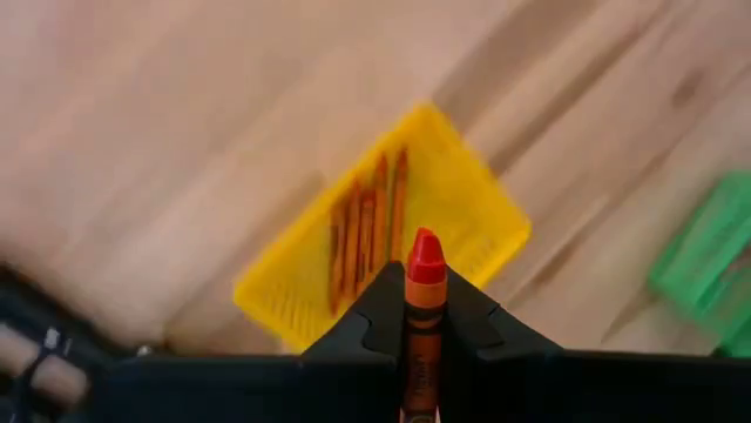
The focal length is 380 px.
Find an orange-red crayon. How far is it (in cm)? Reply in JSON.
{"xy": [353, 207], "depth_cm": 26.6}
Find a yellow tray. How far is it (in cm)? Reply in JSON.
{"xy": [458, 203], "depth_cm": 28.3}
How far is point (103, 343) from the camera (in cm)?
24.3
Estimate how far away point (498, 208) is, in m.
0.246
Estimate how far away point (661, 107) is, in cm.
31.5
